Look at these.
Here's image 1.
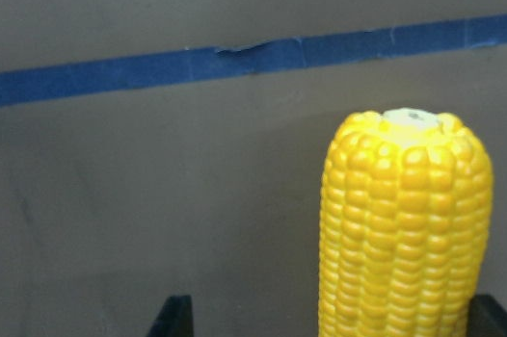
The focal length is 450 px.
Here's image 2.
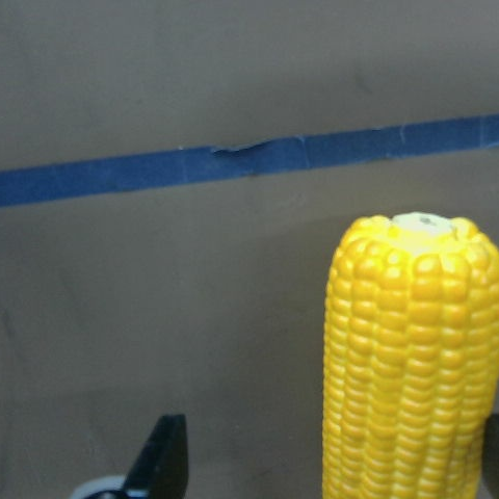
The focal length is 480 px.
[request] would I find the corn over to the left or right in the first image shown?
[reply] right
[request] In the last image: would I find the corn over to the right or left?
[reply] right
